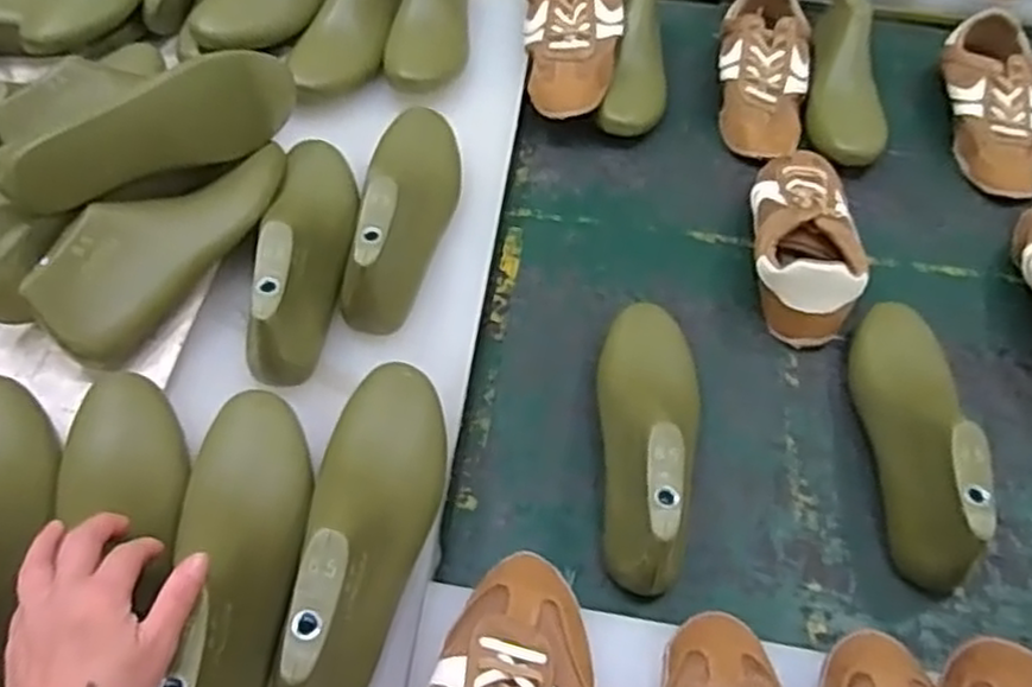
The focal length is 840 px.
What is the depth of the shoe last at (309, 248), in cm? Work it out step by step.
Edge pixels: (330, 144), (268, 384)
Real size across the view ≈ 20.2 cm
Size in the image = √((330 - 268)² + (384 - 144)²) = 248 px
Depth = focal length · real size / size in the image = 840 · 20.2 / 248 = 68.4 cm
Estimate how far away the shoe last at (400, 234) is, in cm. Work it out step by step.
Edge pixels: (432, 109), (375, 334)
Real size across the view ≈ 19.8 cm
Size in the image = √((432 - 375)² + (334 - 109)²) = 232 px
Depth = focal length · real size / size in the image = 840 · 19.8 / 232 = 71.7 cm
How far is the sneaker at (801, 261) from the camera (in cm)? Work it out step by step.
Edge pixels: (794, 151), (826, 343)
Real size across the view ≈ 18.1 cm
Size in the image = √((826 - 794)² + (343 - 151)²) = 195 px
Depth = focal length · real size / size in the image = 840 · 18.1 / 195 = 78.0 cm
